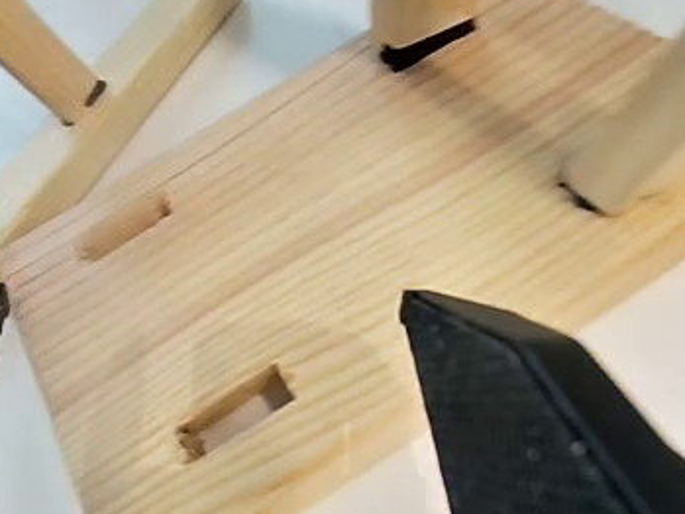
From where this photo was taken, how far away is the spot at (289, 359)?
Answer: around 0.174 metres
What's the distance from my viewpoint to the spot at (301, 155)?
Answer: around 0.214 metres
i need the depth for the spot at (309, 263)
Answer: around 0.190 metres
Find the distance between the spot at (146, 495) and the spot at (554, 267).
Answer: around 0.131 metres
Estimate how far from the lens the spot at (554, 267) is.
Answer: around 0.182 metres
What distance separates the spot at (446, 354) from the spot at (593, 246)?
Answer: around 0.106 metres
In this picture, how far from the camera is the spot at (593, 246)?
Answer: around 0.184 metres
